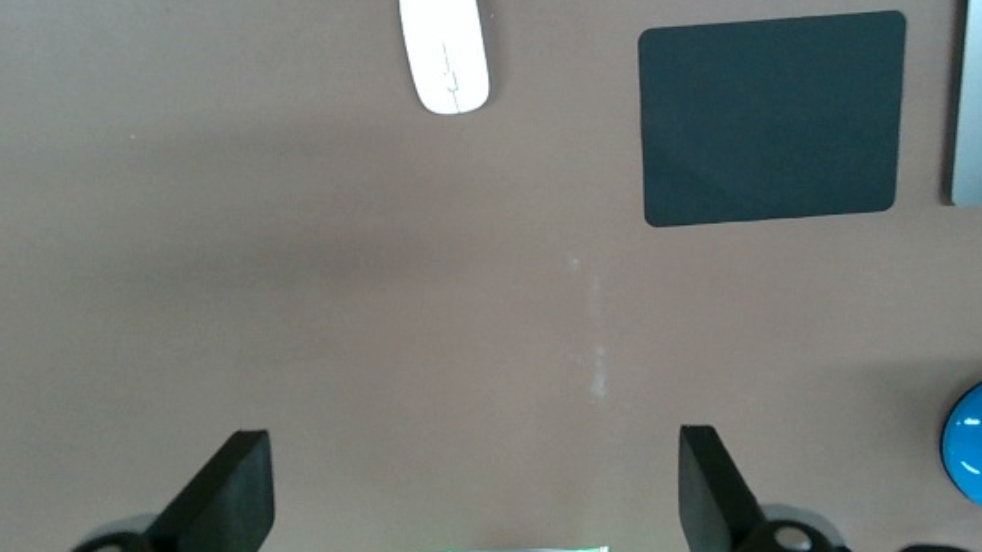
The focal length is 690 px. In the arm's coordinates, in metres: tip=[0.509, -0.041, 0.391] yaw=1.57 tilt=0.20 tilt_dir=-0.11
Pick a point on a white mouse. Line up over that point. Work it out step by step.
White mouse: pixel (439, 11)
Where the gripper would land: (519, 113)
Gap right in the image ≈ -0.058 m
Gap up in the image ≈ 0.081 m
Image right, in the arm's axes = (cos(yaw), sin(yaw)) = (cos(1.57), sin(1.57)) = (0.001, 1.000)
Image up, in the arm's axes = (-sin(yaw), cos(yaw)) = (-1.000, 0.001)
Move = gap right × image right + gap up × image up = -0.058 × (0.001, 1.000) + 0.081 × (-1.000, 0.001) = (-0.081, -0.058) m
Target = tip + move = (0.509, -0.041) + (-0.081, -0.058) = (0.428, -0.099) m
Length of the move = √((-0.081)² + (-0.058)²) = 0.100 m
Lined up to begin with (within 0.02 m)? 0.100 ≥ 0.02, so no
